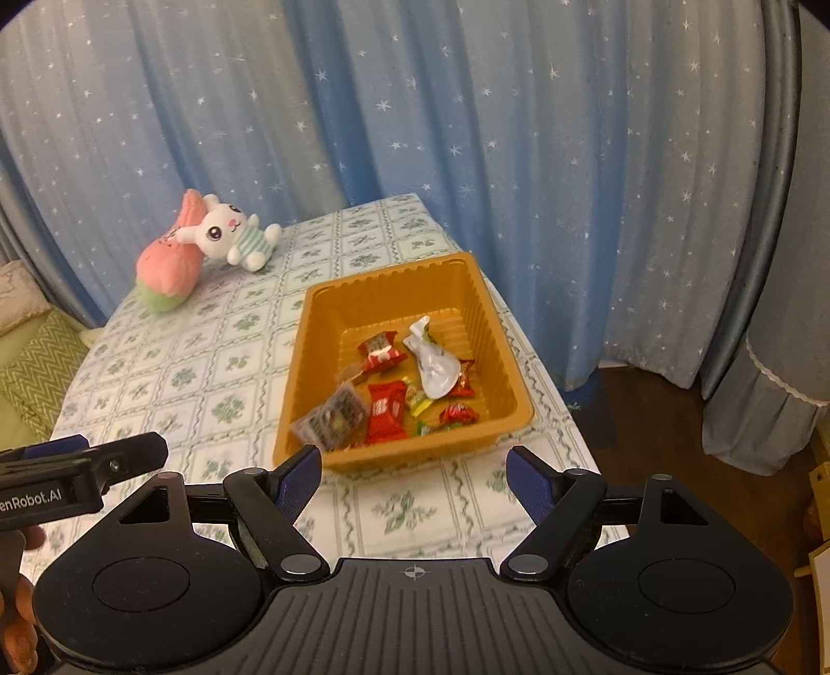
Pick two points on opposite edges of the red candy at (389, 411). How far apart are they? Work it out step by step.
True size ≈ 3.1 cm
Edge pixels: (370, 411), (403, 412)
Size in pixels = √((403 − 370)² + (412 − 411)²) = 33 px
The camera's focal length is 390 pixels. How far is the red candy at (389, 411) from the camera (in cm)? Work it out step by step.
Depth = focal length × true size / size in pixels = 390 × 3.1 / 33 = 36.6 cm
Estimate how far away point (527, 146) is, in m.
0.768
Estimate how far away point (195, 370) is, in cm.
51.8
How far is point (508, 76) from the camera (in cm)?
65.3
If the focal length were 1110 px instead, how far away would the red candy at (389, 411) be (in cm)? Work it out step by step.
Depth = focal length × true size / size in pixels = 1110 × 3.1 / 33 = 104.3 cm
